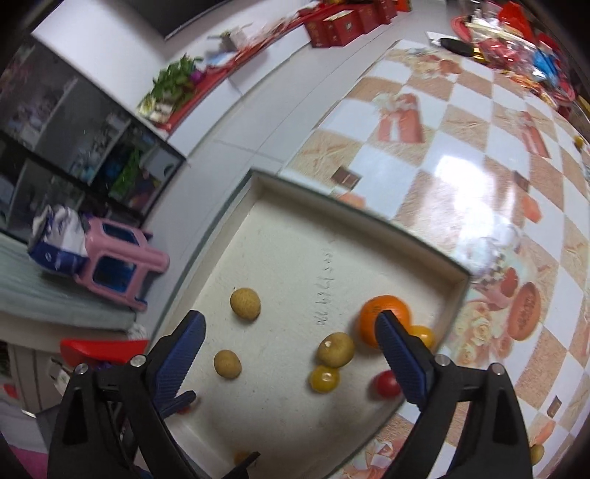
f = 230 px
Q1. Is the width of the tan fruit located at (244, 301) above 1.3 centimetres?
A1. Yes

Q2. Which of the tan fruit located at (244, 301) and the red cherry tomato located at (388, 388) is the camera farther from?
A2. the tan fruit

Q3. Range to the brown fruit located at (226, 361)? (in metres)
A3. The camera is 0.170 metres from the brown fruit located at (226, 361).

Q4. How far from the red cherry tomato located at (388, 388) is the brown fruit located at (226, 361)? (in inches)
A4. Around 5.1 inches.

